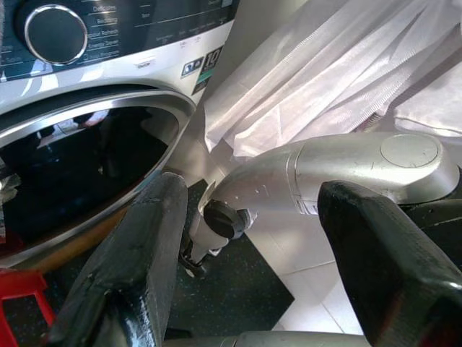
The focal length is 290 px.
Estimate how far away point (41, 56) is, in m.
0.256
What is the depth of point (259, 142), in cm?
57.8
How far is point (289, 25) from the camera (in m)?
0.482
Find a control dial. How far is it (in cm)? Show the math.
Pixel: (55, 32)
Endpoints: (24, 34), (86, 34)
Size in the image = 86 − 24 = 62 px
Real size ≈ 5.3 cm
Depth = focal length × real size / size in the image = 290 × 5.3 / 62 = 24.8 cm
